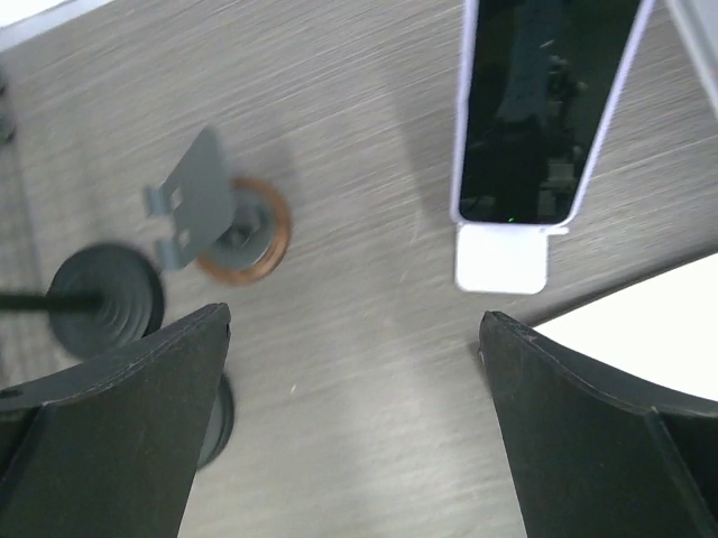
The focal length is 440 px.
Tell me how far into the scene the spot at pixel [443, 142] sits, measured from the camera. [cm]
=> 35.7 cm
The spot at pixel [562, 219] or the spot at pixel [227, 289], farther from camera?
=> The spot at pixel [227, 289]
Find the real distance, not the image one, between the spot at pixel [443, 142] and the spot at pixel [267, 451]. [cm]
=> 29.0 cm
